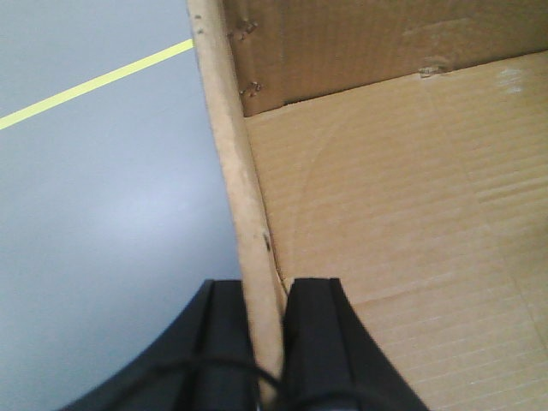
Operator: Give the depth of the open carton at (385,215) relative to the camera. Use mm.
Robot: 295 mm.
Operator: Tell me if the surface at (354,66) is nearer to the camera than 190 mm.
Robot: No.
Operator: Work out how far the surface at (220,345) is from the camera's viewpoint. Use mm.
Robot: 83 mm.
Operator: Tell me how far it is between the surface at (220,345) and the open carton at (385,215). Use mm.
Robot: 232 mm.
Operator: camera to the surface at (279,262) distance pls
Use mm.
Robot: 284 mm.
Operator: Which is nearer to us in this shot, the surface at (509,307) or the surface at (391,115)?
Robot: The surface at (509,307).
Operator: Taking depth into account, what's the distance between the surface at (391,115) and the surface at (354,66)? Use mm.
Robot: 48 mm.
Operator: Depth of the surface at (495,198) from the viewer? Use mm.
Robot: 298 mm.
